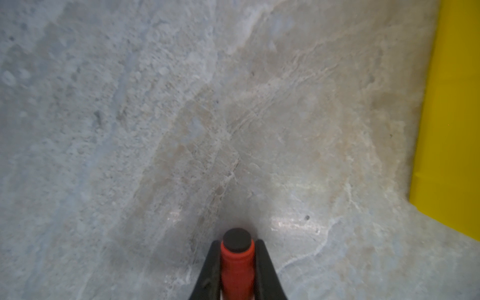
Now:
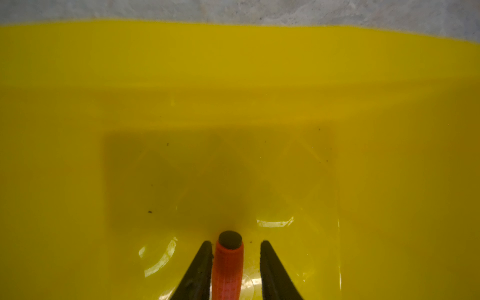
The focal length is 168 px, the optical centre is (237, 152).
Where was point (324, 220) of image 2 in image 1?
out of view
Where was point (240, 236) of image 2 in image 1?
moved
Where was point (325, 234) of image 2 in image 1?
out of view
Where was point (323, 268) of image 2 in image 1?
out of view
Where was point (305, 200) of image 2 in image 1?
out of view
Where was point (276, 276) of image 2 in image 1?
on the gripper
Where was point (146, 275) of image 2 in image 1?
out of view
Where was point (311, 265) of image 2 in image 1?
out of view
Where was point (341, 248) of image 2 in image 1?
out of view
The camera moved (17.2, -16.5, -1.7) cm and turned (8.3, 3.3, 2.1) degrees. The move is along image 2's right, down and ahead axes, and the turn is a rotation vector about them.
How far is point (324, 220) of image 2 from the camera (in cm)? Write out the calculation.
In image 1: out of view, so can't triangulate
Depth by eye ≈ 12.3 cm
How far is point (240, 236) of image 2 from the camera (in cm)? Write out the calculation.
In image 1: it moved, so can't triangulate
Depth by eye ≈ 10.5 cm
